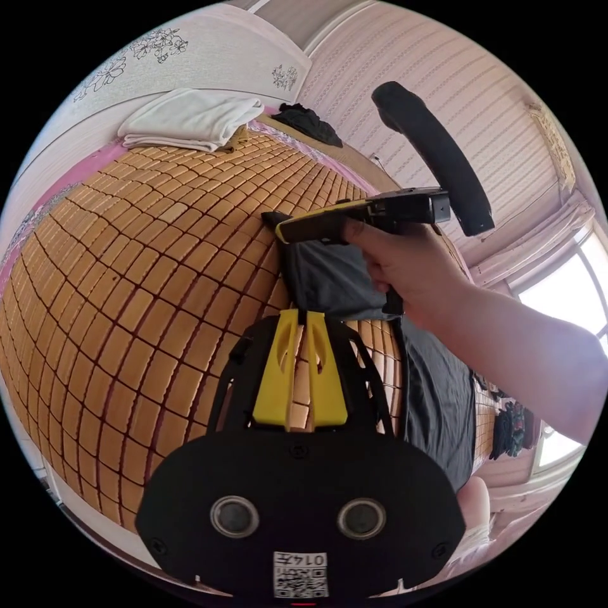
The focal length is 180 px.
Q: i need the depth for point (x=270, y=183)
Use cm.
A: 29.1
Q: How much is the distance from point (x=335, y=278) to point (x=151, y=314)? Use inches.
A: 8.9
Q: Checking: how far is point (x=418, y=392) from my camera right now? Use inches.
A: 10.2
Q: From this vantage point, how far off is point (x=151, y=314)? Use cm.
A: 12.9
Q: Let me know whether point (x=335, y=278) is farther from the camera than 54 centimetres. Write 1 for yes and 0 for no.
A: 0
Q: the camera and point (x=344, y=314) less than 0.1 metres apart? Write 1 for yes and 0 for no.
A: 0
